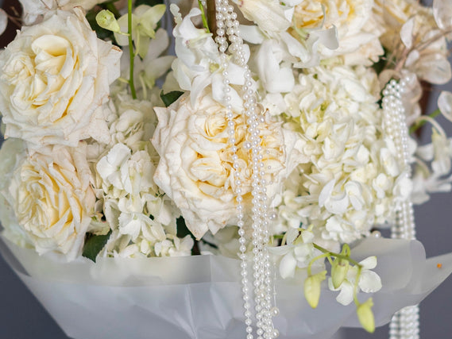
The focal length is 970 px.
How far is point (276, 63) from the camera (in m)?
0.726
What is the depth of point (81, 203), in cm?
74.6
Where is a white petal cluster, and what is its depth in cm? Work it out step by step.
Position in the image: (339, 156)
Edge pixels: (338, 65), (342, 241)
Apparent size = sqrt((342 - 338)**2 + (241 - 65)**2) = 176 px
Real size ~ 14.0 cm
Depth = focal length * real size / apparent size = 970 * 14.0 / 176 = 77.2 cm
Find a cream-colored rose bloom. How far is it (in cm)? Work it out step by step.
Position in the image: (210, 160)
Edge pixels: (155, 109), (271, 194)
Apparent size = sqrt((271 - 155)**2 + (194 - 109)**2) = 144 px
Real size ~ 10.5 cm
Depth = focal length * real size / apparent size = 970 * 10.5 / 144 = 70.7 cm
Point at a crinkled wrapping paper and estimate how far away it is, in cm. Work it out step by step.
Position in the image: (200, 297)
Edge pixels: (29, 289), (419, 301)
Apparent size = sqrt((419 - 29)**2 + (301 - 289)**2) = 390 px
Real size ~ 31.2 cm
Depth = focal length * real size / apparent size = 970 * 31.2 / 390 = 77.6 cm
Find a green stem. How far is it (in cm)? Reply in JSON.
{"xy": [130, 40], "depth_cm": 75.3}
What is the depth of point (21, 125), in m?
0.723
